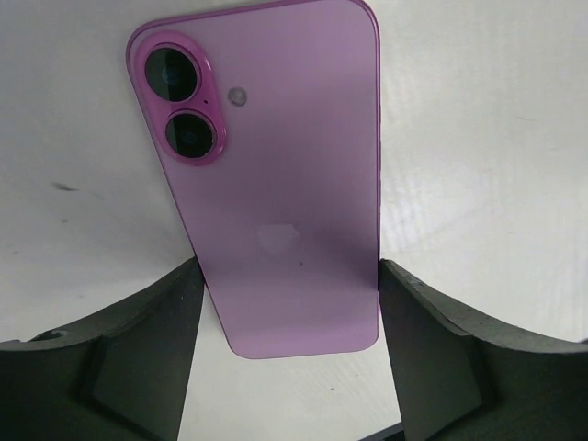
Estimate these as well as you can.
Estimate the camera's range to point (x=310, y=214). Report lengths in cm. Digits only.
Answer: 12.8
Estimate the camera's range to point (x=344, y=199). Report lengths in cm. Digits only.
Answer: 12.6
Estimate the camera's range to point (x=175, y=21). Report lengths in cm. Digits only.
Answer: 9.7
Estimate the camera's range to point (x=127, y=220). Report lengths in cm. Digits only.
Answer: 13.3
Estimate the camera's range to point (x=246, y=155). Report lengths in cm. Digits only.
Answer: 11.5
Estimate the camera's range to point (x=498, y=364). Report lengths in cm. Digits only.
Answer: 6.2
